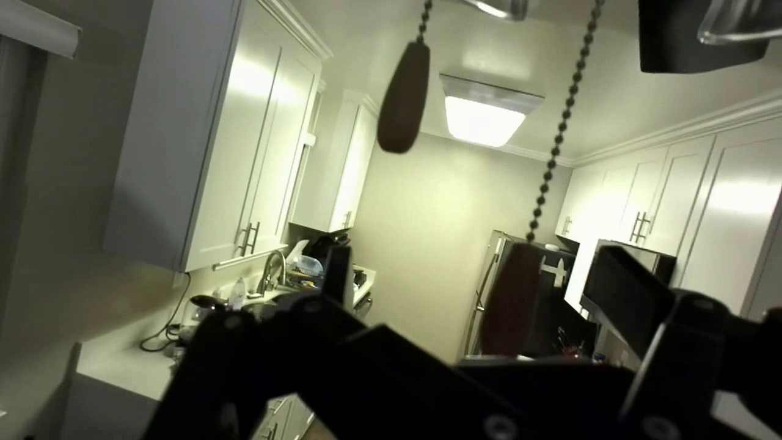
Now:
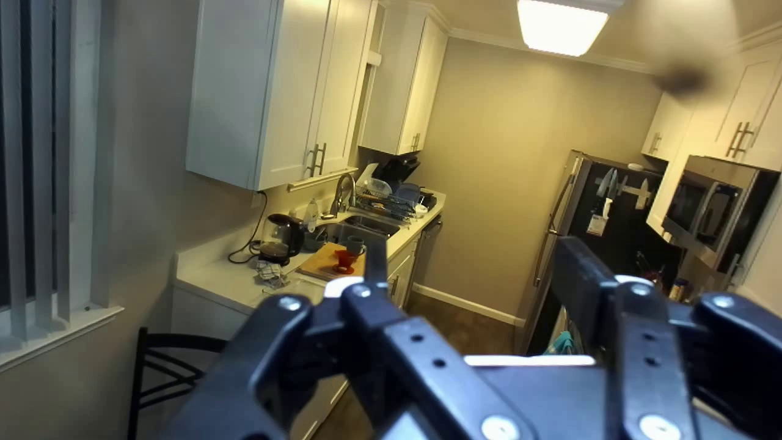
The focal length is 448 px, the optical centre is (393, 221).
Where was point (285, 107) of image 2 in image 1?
[220, 186]
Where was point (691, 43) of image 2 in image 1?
[591, 141]
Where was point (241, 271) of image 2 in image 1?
[154, 360]
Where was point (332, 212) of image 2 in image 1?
[259, 291]
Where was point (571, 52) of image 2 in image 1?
[492, 143]
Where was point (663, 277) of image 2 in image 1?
[584, 352]
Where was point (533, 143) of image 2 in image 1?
[458, 223]
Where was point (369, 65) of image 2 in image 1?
[305, 145]
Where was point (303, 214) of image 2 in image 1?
[228, 294]
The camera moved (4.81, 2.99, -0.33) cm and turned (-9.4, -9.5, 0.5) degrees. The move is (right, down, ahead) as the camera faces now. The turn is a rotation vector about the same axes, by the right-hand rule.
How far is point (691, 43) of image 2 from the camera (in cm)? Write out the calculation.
Match in image 1: (591, 141)
Lens distortion: small
With the camera's turn undone = (591, 141) rotated by (9.4, 9.5, -0.5) degrees = (699, 48)
Shift in x = 699 − 691 = 8 px, too small to triangulate
Depth by eye ≈ 258.0 cm
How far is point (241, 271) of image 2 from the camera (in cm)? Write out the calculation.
Match in image 1: (154, 360)
Lens distortion: small
With the camera's turn undone = (154, 360) rotated by (9.4, 9.5, -0.5) degrees = (250, 278)
Shift in x = 250 − 241 = 9 px, too small to triangulate
Depth by eye ≈ 207.9 cm
